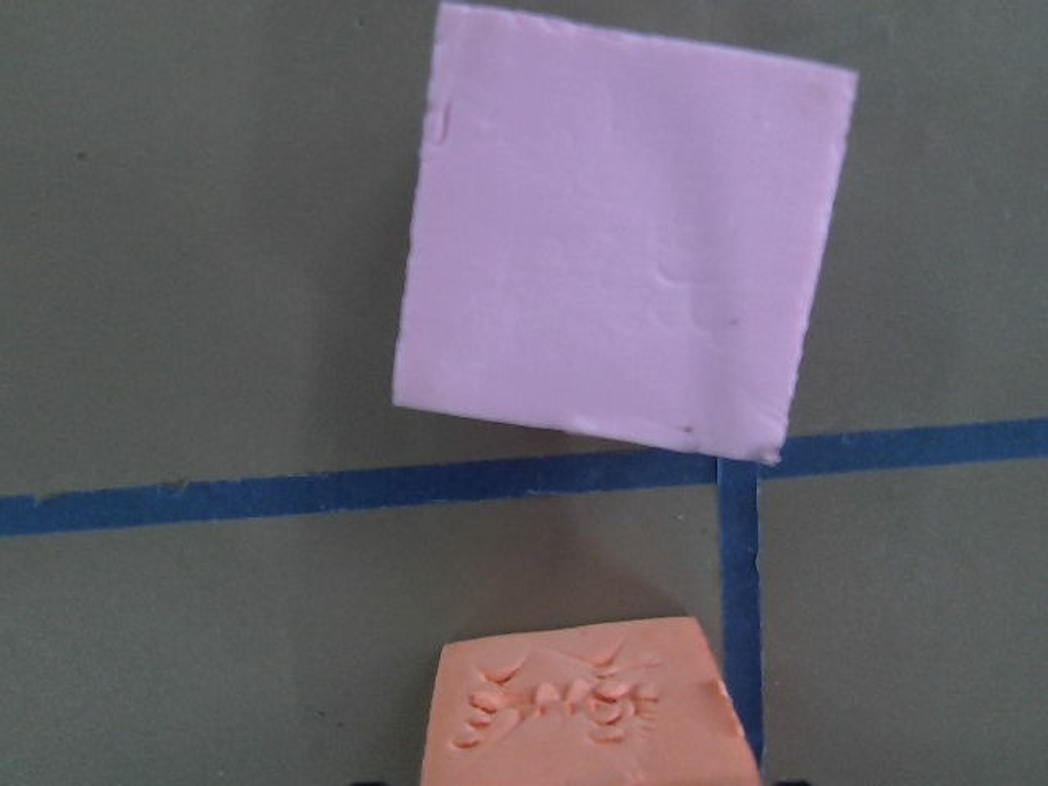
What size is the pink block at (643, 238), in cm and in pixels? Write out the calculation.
Physical span ~ 6.2 cm
Edge pixels: (415, 201), (818, 268)
Apparent span = sqrt((818 - 415)**2 + (268 - 201)**2) = 409 px
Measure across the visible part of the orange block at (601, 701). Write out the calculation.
Physical span ~ 5.9 cm
Edge pixels: (431, 701), (731, 701)
Apparent span = 731 - 431 = 300 px
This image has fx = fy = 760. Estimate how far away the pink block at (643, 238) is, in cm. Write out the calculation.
Distance from the camera = focal length * physical span / apparent span = 760 * 6.2 / 409 = 11.5 cm
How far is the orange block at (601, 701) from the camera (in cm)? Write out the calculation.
Distance from the camera = focal length * physical span / apparent span = 760 * 5.9 / 300 = 14.9 cm
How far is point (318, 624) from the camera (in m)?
0.183
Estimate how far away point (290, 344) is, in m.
0.174
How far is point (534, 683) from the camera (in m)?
0.156
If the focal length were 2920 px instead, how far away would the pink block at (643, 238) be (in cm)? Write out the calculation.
Distance from the camera = focal length * physical span / apparent span = 2920 * 6.2 / 409 = 44.3 cm
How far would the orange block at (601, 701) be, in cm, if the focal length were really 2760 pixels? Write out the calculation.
Distance from the camera = focal length * physical span / apparent span = 2760 * 5.9 / 300 = 54.3 cm
